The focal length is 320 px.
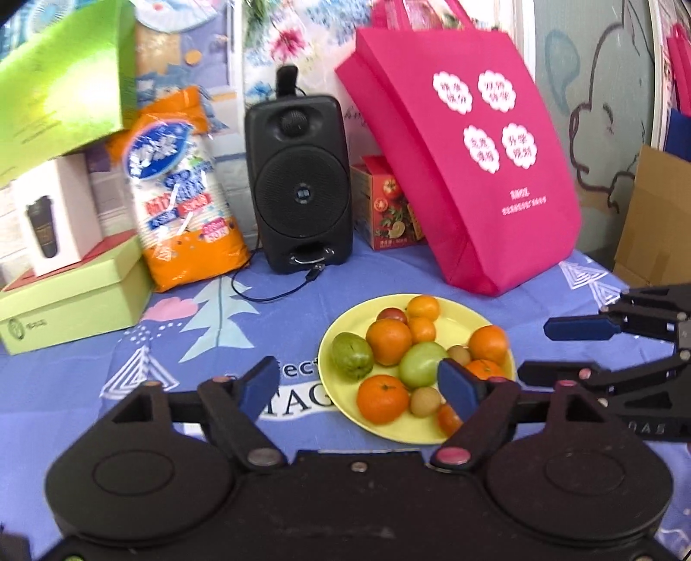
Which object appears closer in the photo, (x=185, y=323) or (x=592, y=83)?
(x=185, y=323)

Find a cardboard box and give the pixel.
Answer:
(656, 224)

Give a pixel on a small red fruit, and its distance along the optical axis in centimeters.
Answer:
(392, 314), 32.2 centimeters

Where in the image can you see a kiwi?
[459,354]

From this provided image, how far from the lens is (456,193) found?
34.4cm

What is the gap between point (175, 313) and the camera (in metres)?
0.361

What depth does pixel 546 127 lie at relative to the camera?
42.4cm

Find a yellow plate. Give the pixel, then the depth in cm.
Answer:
[456, 308], 34.4 cm

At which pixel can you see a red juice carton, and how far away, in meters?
[386, 207], 0.441 meters

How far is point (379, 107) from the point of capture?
381 mm

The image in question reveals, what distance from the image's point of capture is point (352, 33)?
0.395m

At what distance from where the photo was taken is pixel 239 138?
430 millimetres

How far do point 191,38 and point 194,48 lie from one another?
0.019m

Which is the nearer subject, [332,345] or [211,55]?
[332,345]

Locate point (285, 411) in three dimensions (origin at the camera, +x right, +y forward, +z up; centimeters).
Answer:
(-6.1, 25.3, -10.7)

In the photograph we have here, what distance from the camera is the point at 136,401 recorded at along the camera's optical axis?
77 mm

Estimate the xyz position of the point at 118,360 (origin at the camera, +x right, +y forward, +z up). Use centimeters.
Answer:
(-27.0, 28.4, -8.5)

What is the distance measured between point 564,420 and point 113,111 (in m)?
0.474

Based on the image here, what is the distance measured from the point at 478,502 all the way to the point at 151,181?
0.451 metres

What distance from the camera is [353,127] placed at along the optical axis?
18.84 inches

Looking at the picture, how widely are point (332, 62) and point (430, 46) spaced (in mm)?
155

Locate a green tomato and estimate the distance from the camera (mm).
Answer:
[423, 364], 258 mm

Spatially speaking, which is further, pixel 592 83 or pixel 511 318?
pixel 592 83
